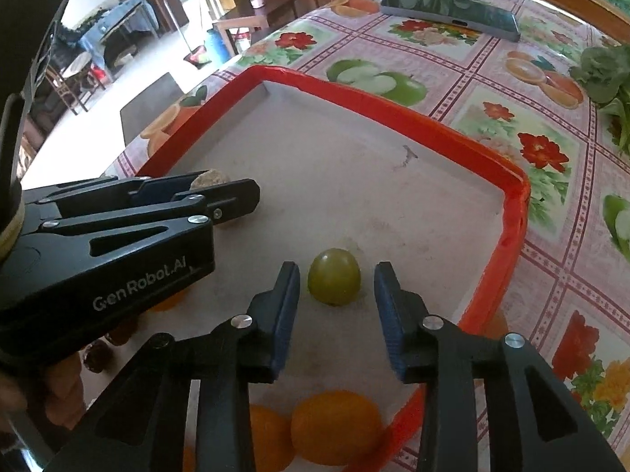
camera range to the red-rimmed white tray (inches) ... 6
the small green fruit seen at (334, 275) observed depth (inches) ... 5
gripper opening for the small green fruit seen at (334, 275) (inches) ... 1
